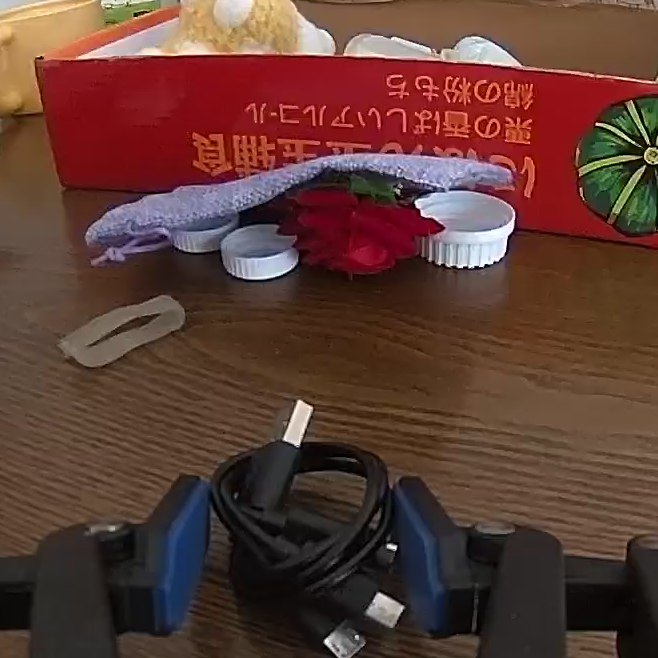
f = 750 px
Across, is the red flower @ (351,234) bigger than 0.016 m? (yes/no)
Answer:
yes
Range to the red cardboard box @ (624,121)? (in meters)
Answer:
0.262 m
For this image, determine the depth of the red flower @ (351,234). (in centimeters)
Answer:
25.6 cm
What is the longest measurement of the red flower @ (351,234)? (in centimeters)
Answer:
4.7 cm
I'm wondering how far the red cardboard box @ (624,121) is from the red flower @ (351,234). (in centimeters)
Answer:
11.8 cm
